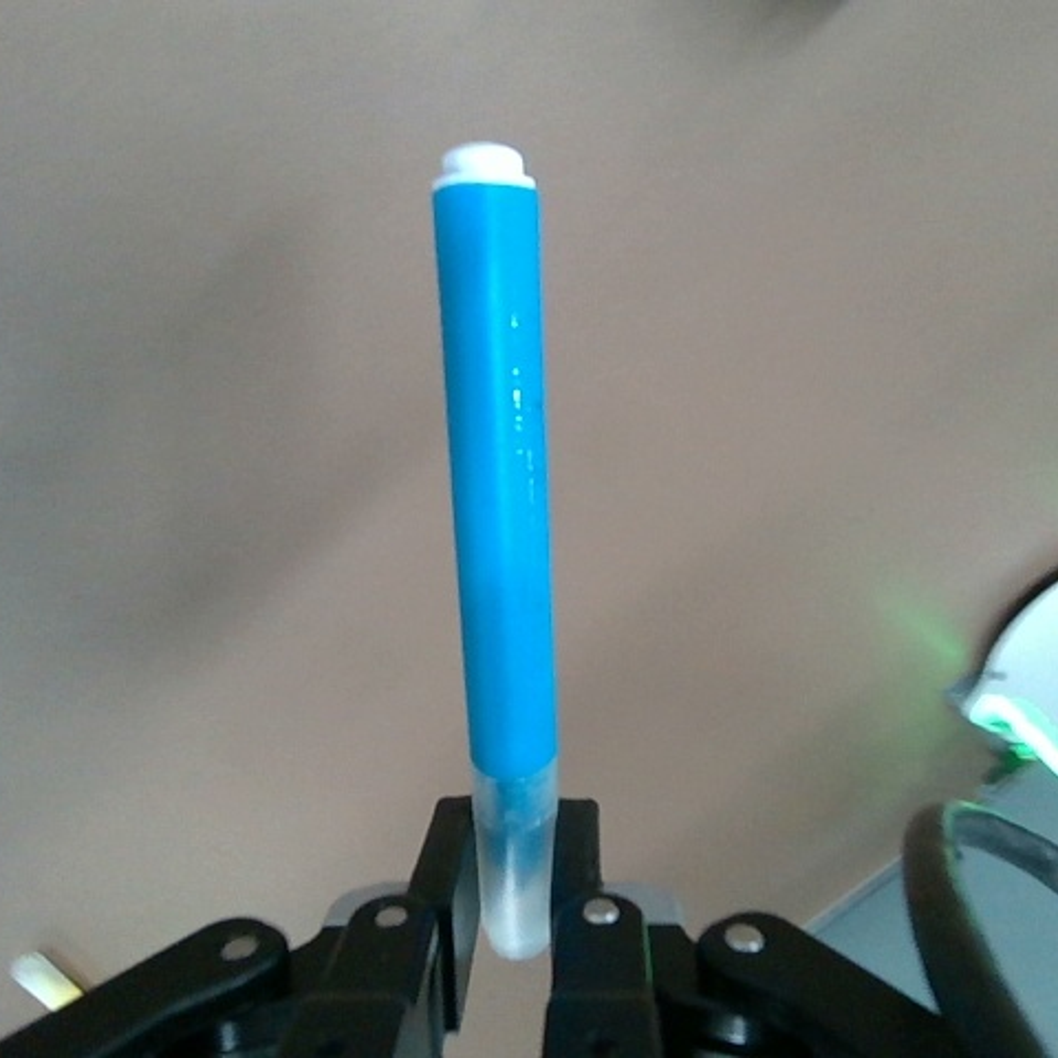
- Is the blue marker located at (486,197)'s width bigger than 3 centimetres? (yes/no)
- no
- How far is the blue marker located at (486,197) from me, looking through this camera? Round it.
- 11 centimetres
